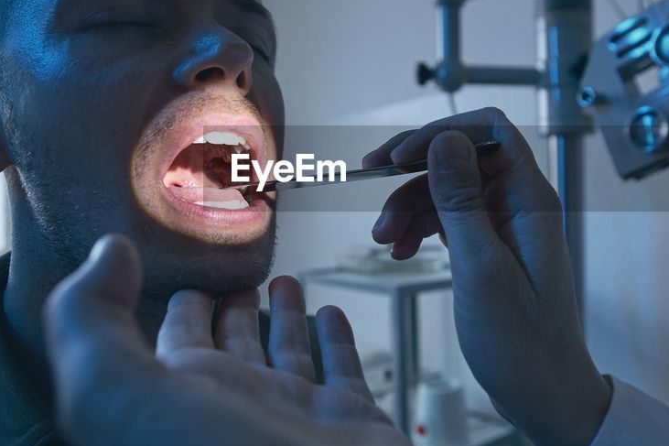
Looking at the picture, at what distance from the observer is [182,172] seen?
1.55 ft

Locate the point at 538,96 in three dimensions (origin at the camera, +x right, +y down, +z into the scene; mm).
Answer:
(323, -200, 845)

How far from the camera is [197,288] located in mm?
466

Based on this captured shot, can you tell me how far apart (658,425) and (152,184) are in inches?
18.8

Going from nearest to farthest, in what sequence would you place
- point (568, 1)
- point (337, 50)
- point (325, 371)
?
point (325, 371) → point (568, 1) → point (337, 50)

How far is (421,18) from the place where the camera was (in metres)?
1.50

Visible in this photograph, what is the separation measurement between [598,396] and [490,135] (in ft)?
0.81

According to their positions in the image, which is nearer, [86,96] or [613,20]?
[86,96]

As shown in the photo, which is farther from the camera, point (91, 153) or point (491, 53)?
point (491, 53)

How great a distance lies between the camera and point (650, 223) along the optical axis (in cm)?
116

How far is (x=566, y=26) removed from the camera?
30.9 inches

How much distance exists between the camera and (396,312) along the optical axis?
48.2 inches

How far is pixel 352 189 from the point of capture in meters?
0.46

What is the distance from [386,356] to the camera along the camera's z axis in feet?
5.16

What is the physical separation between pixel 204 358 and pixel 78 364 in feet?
0.25

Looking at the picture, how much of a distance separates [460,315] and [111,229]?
0.97 feet

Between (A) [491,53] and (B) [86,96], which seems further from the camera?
(A) [491,53]

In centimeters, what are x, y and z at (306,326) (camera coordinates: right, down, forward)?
(-2, 7, 42)

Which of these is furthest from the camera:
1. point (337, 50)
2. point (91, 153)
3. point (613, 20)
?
point (337, 50)

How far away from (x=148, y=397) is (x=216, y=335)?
0.56 feet

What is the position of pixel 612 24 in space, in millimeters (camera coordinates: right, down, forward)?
(620, -442, 1163)

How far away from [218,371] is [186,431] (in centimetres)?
7

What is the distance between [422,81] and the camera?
3.02 feet
